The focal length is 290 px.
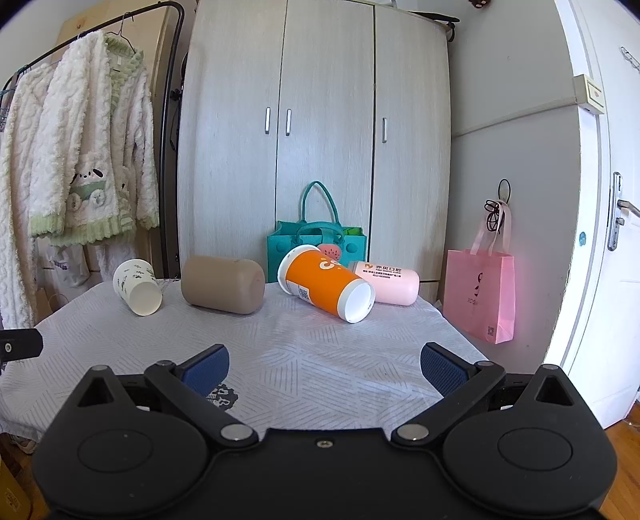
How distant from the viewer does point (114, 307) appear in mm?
373

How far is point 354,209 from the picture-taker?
1.07 m

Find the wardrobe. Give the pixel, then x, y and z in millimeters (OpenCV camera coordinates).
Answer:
(316, 140), at (-24, -487, 967)

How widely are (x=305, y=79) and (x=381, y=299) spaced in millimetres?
877

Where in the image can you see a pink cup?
(385, 282)

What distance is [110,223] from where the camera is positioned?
0.64 metres

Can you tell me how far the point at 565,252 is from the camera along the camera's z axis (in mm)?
566

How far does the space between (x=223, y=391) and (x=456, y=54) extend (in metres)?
1.44

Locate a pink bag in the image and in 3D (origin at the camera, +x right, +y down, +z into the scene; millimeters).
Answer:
(479,296), at (496, 54, 850)

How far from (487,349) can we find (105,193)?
4.125 ft

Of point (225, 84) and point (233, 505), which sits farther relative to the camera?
point (225, 84)

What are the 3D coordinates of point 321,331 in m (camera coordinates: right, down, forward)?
(-0.002, 0.065, 0.370)

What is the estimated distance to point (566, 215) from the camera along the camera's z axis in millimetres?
554

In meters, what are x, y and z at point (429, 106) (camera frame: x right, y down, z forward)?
(0.432, -0.702, 1.004)

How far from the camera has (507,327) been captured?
0.75m

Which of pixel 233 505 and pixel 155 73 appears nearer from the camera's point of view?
pixel 233 505

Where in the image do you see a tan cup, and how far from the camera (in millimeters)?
(223, 284), 373 millimeters

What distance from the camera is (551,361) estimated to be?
62.9 centimetres

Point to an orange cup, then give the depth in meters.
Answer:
(325, 288), 0.396 meters

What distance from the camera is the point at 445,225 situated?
1170 mm

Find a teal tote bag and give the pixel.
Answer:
(284,244)

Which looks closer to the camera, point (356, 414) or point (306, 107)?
point (356, 414)

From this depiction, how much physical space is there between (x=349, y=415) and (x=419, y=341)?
0.545 ft
